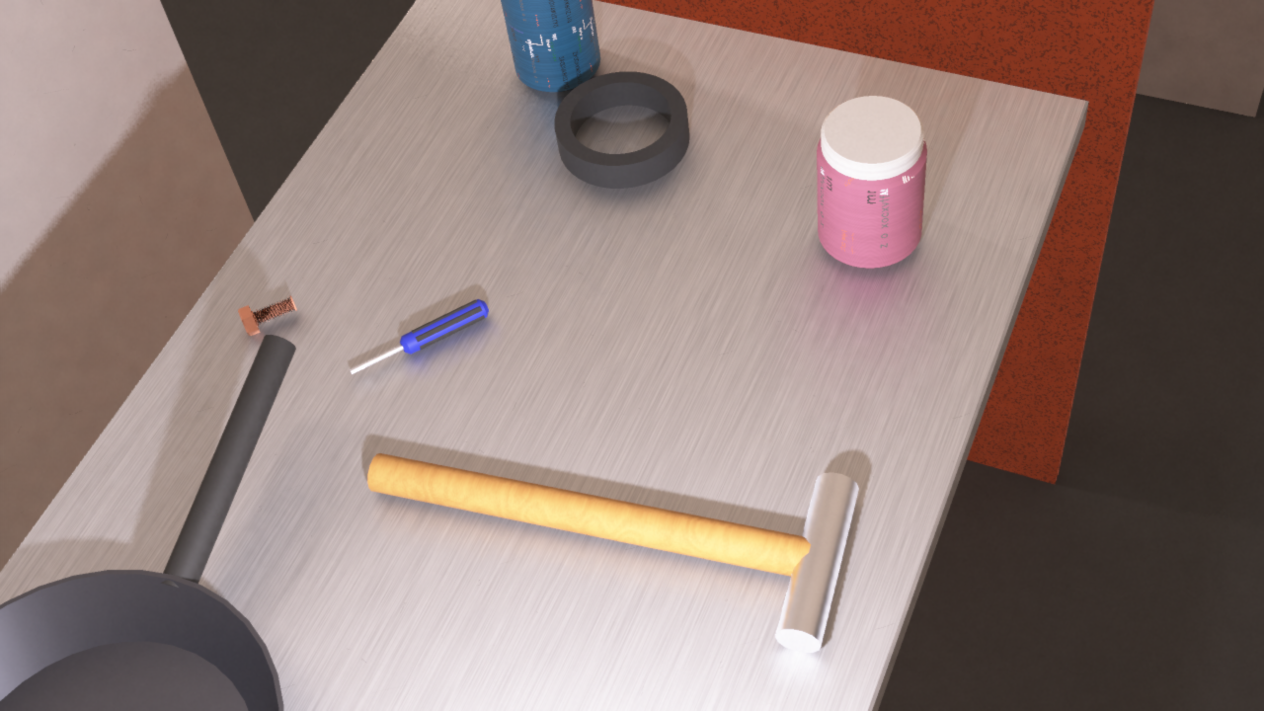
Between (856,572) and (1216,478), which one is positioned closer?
(856,572)

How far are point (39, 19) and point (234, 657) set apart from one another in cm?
73.5

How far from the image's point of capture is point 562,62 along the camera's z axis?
121.5cm

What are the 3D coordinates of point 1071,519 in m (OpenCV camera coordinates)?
(0.545, 0.204, 1.973)

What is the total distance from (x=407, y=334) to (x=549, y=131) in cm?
22.1

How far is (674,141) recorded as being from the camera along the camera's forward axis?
1166mm

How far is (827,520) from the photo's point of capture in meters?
0.96

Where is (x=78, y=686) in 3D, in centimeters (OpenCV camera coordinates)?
(-33.5, 20.0, 96.3)

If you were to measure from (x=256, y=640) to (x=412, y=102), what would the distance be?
0.49 meters

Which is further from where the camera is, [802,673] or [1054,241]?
[1054,241]

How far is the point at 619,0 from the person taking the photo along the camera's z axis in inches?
65.12

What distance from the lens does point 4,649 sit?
96.0 centimetres

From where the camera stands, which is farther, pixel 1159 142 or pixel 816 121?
pixel 1159 142

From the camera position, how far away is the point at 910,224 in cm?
107.8

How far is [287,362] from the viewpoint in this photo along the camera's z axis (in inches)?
40.34

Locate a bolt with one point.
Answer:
(264, 314)

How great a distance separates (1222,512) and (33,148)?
1.42 m

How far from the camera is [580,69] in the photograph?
4.030ft
